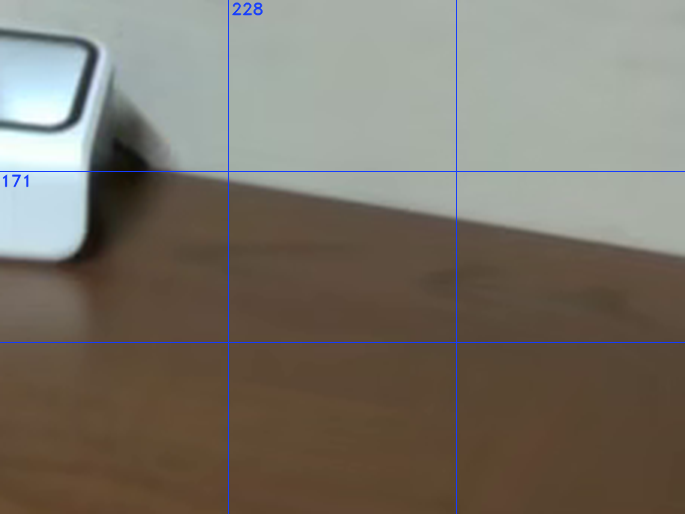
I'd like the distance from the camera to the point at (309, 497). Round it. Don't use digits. thirty-six centimetres
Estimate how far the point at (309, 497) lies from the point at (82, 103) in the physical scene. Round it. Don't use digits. twenty-five centimetres
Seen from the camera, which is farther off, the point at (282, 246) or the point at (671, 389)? the point at (282, 246)
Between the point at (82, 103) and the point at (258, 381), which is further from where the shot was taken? the point at (82, 103)
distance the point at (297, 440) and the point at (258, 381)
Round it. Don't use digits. four centimetres
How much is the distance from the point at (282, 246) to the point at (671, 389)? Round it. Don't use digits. twenty-two centimetres
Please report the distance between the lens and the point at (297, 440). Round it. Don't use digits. forty centimetres
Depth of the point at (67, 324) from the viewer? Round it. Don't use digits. forty-five centimetres
